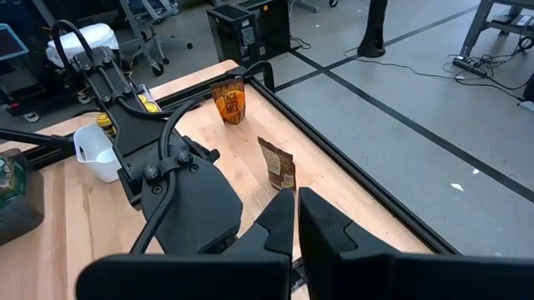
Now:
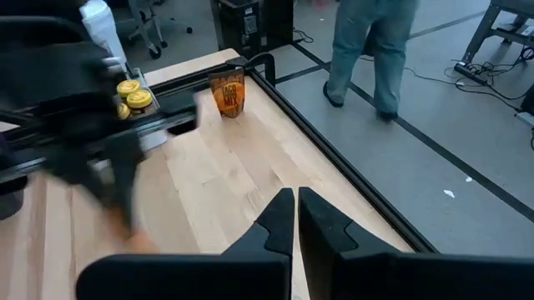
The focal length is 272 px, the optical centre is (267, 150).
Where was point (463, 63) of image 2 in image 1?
[461, 57]
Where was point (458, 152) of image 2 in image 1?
[463, 145]
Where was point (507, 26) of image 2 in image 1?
[502, 17]
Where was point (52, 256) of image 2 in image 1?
[74, 263]
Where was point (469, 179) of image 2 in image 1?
[476, 171]
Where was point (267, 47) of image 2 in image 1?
[266, 56]
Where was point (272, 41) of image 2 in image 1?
[270, 50]
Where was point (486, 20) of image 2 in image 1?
[480, 13]
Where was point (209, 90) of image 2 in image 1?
[212, 100]
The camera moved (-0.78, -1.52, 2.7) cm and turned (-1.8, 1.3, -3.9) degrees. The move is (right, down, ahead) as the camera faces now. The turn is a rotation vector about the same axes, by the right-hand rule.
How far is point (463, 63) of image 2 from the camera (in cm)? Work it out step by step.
Same point in image 1: (461, 57)
Lens distortion: small
With the camera's turn undone = (461, 57) rotated by (1.8, -1.3, 3.9) degrees = (460, 62)
Shift in x = 460 − 463 = -3 px, too small to triangulate
Estimated depth ≈ 226.0 cm
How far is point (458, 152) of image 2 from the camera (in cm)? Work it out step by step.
Same point in image 1: (463, 145)
Lens distortion: small
With the camera's turn undone = (463, 145) rotated by (1.8, -1.3, 3.9) degrees = (454, 150)
Shift in x = 454 − 458 = -4 px, too small to triangulate
Estimated depth ≈ 164.7 cm
